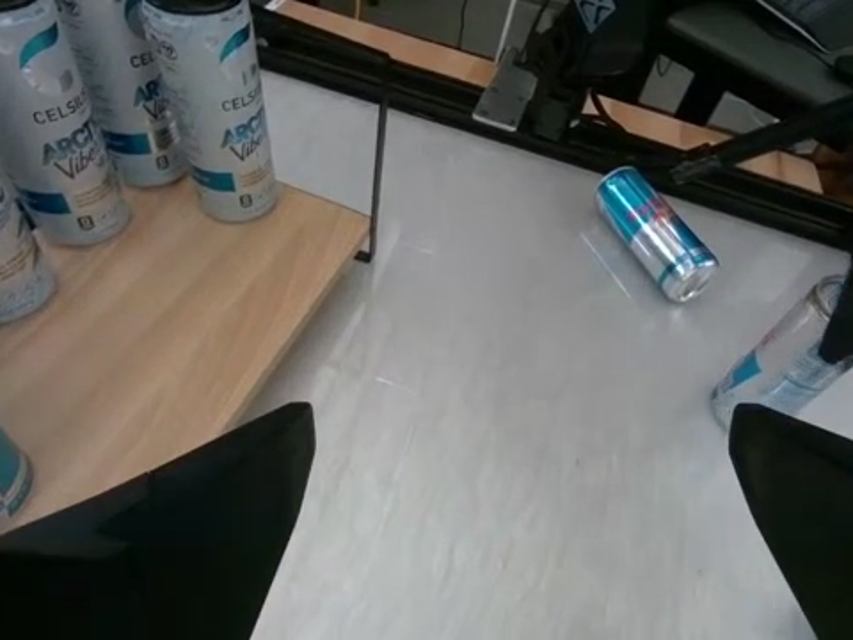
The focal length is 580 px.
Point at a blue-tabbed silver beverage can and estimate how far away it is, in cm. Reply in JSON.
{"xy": [782, 374], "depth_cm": 40.1}
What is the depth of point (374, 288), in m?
0.469
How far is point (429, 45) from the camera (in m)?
0.724
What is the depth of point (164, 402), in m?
0.328
